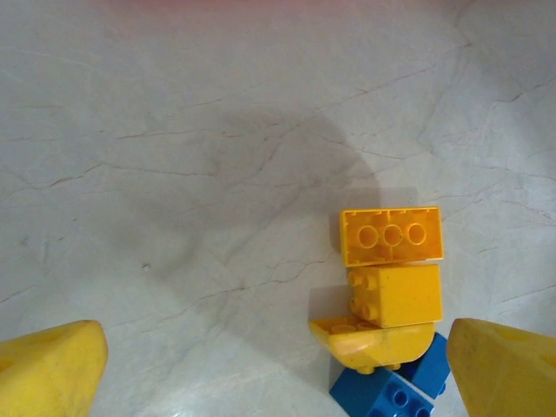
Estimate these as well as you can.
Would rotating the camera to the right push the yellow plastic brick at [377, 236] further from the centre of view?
no
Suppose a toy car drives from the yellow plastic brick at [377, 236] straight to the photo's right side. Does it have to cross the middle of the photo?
no
